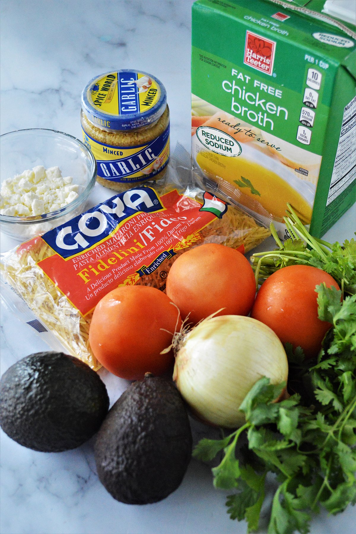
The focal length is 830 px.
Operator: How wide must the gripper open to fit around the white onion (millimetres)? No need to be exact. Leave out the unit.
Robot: 76
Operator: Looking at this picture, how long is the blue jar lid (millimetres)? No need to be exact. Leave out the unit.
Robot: 76
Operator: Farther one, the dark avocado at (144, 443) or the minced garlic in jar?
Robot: minced garlic in jar
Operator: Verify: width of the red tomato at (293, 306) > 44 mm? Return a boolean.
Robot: true
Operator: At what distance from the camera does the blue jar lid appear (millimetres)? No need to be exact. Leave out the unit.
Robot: 749
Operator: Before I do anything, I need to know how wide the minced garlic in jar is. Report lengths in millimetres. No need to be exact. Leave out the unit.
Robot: 78
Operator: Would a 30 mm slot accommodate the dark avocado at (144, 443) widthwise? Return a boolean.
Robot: false
